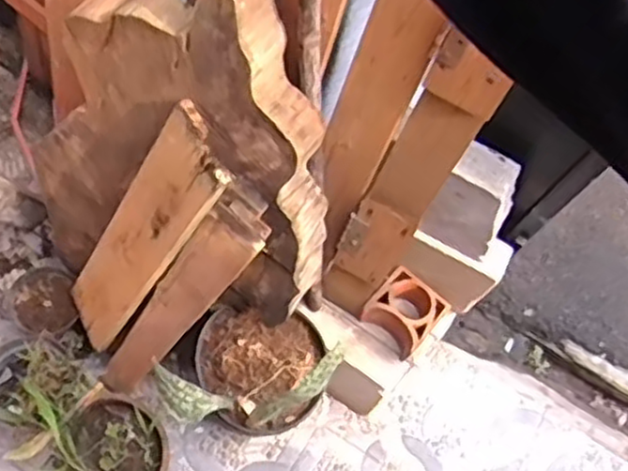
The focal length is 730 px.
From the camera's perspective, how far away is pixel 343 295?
4.552 ft

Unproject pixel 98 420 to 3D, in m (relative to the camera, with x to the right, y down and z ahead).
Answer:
(-0.387, 0.332, 1.298)

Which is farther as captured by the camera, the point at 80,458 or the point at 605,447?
the point at 605,447

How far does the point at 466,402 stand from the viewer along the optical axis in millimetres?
1584

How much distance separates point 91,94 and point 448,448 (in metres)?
0.99

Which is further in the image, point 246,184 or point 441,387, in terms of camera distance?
point 441,387

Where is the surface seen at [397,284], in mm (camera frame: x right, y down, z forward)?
(160, 95, 1417)

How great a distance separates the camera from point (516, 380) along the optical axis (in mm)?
1641

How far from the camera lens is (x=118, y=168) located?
1.20 m

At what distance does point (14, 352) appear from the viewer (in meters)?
1.34

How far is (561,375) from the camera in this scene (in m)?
1.69

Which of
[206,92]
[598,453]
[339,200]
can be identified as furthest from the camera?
[598,453]

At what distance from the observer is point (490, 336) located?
5.535 feet

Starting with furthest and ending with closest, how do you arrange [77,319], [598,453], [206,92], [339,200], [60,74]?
1. [598,453]
2. [77,319]
3. [60,74]
4. [339,200]
5. [206,92]

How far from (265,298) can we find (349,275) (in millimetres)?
191

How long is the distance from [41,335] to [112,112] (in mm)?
510

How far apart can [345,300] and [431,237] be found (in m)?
0.22

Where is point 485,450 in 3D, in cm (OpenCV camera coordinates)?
(35.7, 44.9, 154.7)

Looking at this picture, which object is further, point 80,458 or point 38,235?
point 38,235

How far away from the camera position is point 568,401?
1664 millimetres

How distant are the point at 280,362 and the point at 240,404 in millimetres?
100

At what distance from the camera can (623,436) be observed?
5.334 feet

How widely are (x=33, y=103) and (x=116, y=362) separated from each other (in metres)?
0.72
